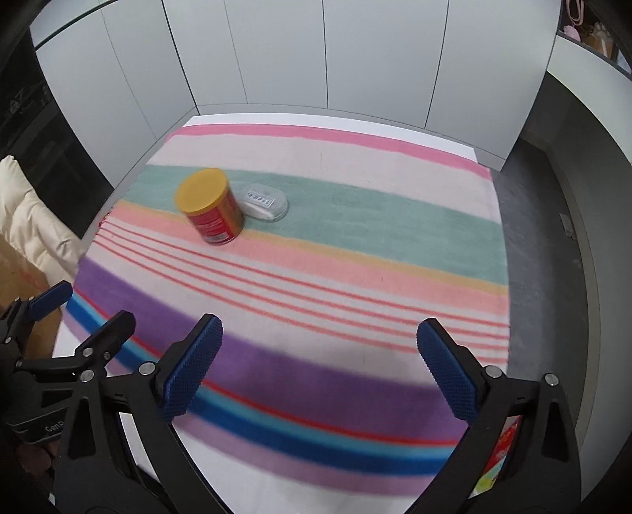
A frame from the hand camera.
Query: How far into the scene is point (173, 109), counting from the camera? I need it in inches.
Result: 42.5 in
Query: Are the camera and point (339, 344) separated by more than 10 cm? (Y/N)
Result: Y
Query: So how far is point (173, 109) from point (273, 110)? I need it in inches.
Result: 24.7 in
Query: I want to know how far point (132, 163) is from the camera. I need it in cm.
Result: 96.9 cm
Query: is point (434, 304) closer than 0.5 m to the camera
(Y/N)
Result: Y
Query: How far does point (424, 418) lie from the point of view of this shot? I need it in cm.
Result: 15.0 cm
